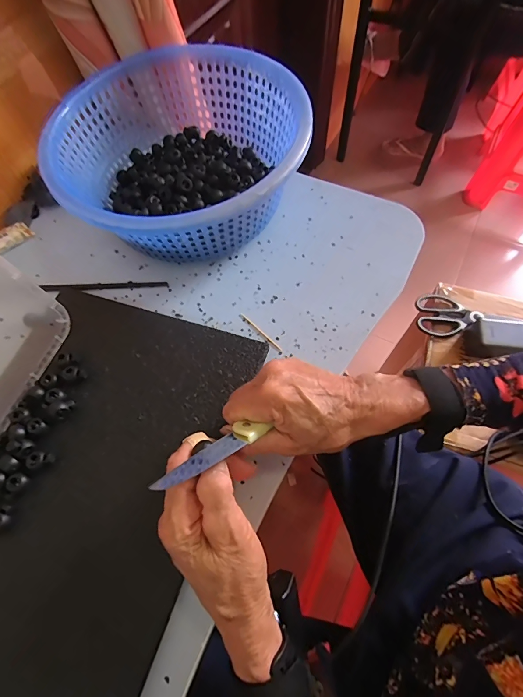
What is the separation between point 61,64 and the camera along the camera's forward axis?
491 millimetres

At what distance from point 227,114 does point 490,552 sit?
23.57 inches

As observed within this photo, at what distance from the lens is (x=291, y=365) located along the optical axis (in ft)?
0.918

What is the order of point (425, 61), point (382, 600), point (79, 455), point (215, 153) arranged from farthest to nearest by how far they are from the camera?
point (425, 61)
point (215, 153)
point (382, 600)
point (79, 455)

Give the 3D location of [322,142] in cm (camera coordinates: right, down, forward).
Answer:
(27.1, -92.1, 155.5)

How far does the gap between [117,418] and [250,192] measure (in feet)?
0.781

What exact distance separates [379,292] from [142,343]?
10.13 inches

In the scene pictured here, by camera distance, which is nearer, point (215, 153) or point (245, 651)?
point (245, 651)

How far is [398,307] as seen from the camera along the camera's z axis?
119.0cm

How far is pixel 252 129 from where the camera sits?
0.458m

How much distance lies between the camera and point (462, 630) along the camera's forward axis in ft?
0.892

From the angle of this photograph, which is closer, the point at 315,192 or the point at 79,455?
the point at 79,455

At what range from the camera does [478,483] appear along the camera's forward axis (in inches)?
15.99

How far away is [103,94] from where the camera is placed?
16.34 inches

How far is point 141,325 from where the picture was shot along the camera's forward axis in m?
0.367

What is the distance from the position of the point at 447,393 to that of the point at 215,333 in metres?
0.217

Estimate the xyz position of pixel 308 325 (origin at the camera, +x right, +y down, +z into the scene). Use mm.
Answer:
(49, -24, 366)

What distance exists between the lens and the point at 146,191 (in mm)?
402

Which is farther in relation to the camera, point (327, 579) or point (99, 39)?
point (327, 579)

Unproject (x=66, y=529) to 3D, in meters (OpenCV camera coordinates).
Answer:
(-0.159, 0.148, 0.286)

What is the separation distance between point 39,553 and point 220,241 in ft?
1.042

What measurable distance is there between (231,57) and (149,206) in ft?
0.682

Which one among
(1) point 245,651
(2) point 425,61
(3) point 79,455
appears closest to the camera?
(1) point 245,651
